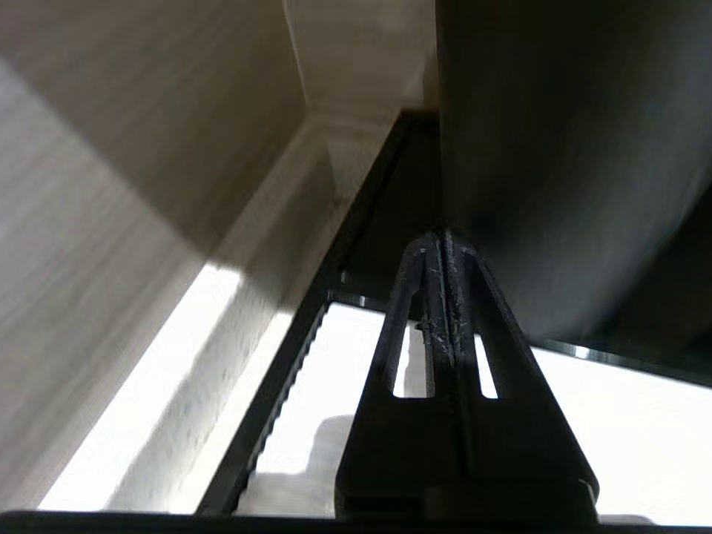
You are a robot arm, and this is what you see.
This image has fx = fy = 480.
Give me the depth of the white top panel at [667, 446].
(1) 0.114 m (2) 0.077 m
1

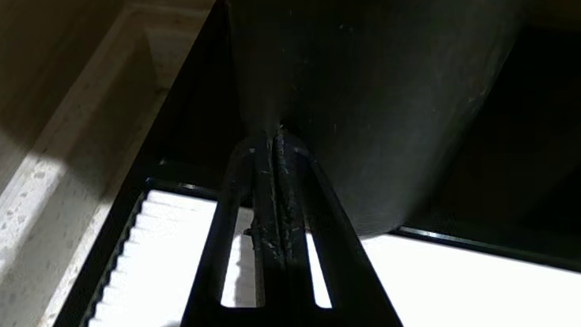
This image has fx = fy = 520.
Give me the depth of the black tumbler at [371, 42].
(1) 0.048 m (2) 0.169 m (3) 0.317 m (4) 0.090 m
4

